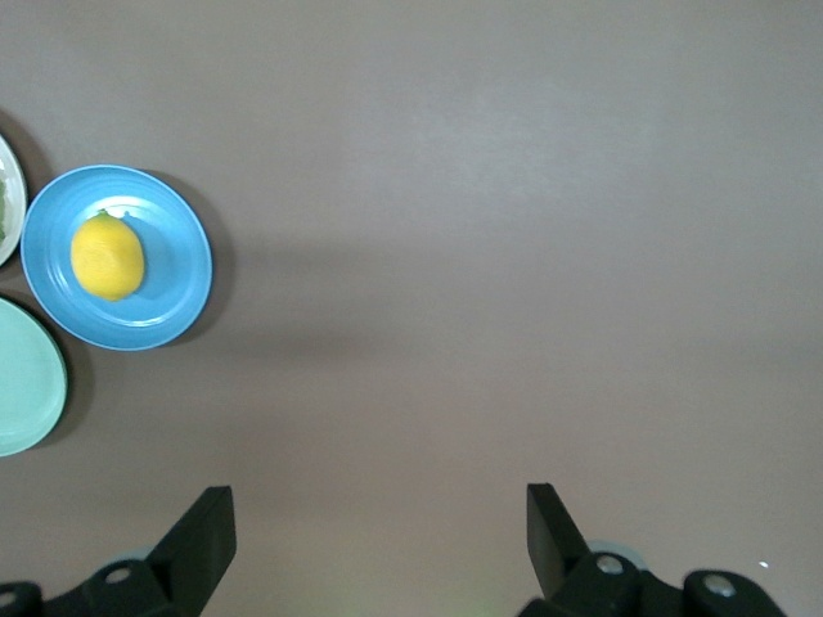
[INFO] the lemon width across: 3 inches.
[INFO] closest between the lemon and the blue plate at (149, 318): The lemon.
